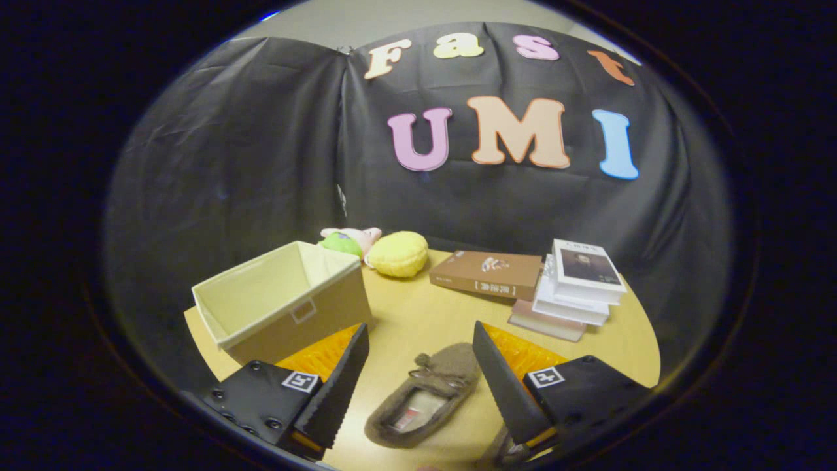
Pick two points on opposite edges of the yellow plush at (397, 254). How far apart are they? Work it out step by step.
True size: about 16.2 cm
Edge pixels: (368, 254), (427, 254)
Size in the image = 427 - 368 = 59 px
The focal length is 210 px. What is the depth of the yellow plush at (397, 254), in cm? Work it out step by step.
Depth = focal length * true size / size in the image = 210 * 16.2 / 59 = 57.7 cm
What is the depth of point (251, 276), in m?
0.328
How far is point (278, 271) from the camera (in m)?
0.391
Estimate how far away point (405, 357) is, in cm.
32.2
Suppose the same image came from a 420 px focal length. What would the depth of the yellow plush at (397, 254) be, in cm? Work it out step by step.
Depth = focal length * true size / size in the image = 420 * 16.2 / 59 = 115.3 cm
